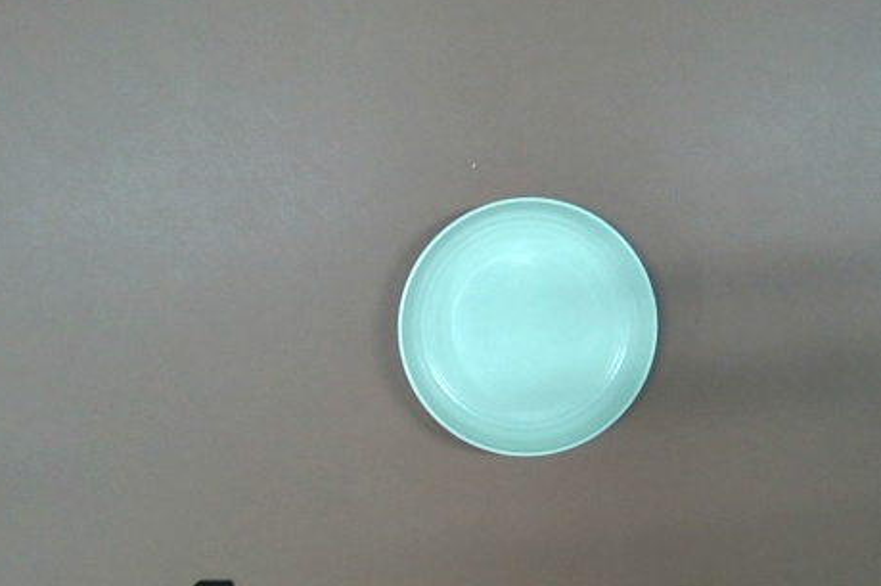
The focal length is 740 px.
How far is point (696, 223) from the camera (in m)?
0.524
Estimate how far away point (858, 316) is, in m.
0.530
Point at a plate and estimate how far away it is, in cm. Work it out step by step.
Location: (531, 326)
Edge pixels: (397, 327), (657, 327)
Apparent span = 657 - 397 = 260 px
Actual span ≈ 18.2 cm
Depth = focal length · actual span / apparent span = 740 · 18.2 / 260 = 51.8 cm
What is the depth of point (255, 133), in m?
0.513
